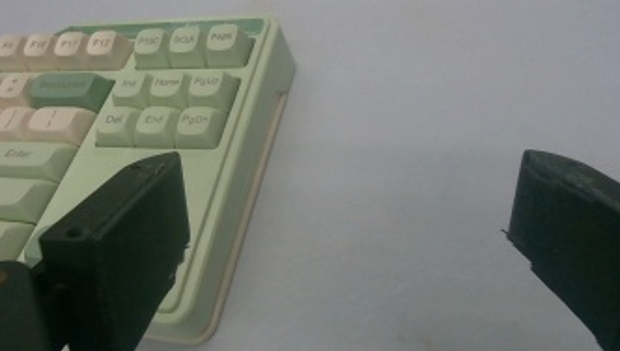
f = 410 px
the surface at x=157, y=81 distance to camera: 17.7 cm
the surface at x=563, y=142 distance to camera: 16.6 cm
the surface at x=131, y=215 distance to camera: 7.6 cm
